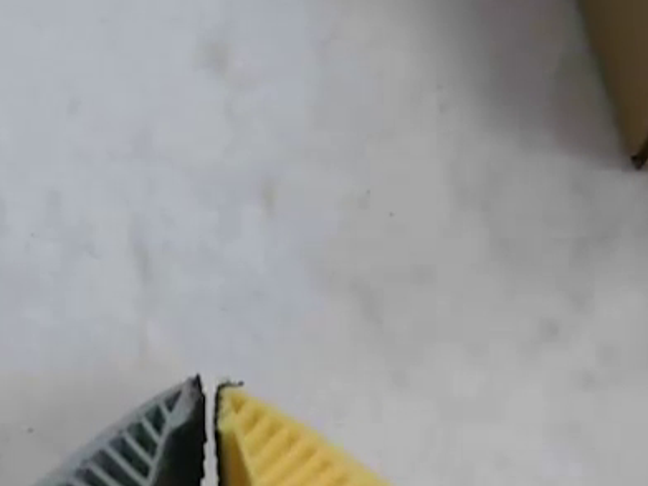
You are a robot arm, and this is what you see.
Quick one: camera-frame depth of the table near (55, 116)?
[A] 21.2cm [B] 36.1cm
A
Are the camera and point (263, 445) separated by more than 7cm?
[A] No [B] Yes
B
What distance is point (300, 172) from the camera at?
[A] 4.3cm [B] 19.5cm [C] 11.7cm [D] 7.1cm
B
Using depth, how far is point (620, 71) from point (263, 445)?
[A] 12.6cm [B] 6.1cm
A
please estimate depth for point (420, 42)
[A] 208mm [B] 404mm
A
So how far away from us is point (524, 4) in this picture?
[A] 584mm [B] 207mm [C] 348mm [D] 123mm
B
